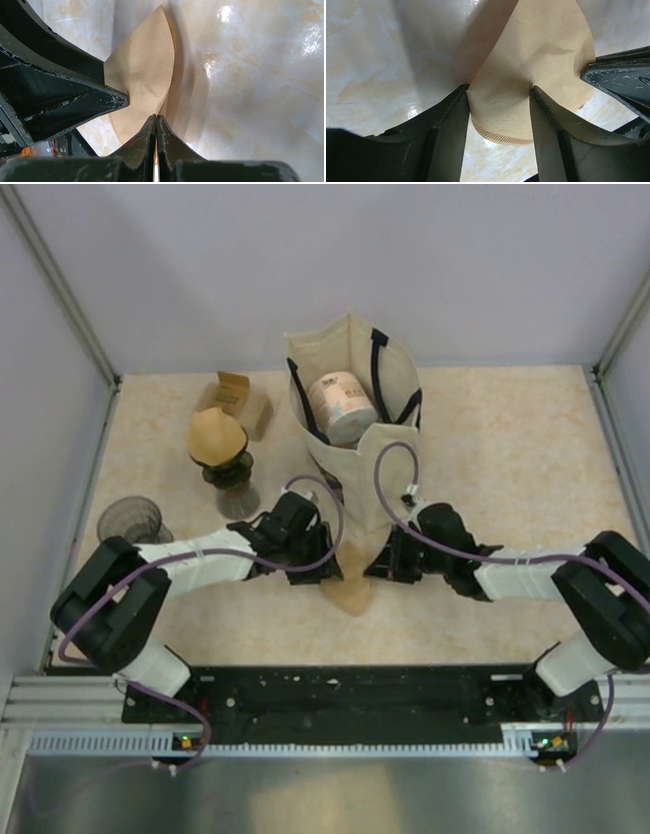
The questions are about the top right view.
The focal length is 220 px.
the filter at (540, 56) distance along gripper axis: 1.1 inches
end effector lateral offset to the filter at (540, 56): Right 1.2 inches
